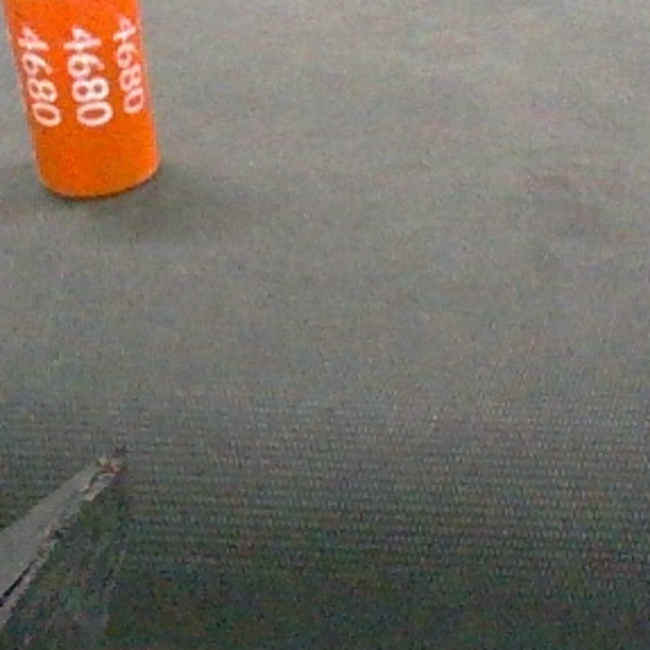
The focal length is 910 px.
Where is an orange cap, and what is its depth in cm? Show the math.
Location: (78, 71)
Edges: (20, 80), (145, 62)
Apparent size = sqrt((145 - 20)^2 + (80 - 62)^2) = 126 px
Real size ≈ 4.4 cm
Distance = focal length * real size / apparent size = 910 * 4.4 / 126 = 31.8 cm
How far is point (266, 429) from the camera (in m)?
0.24
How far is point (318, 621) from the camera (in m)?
0.24
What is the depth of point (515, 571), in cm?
23.6
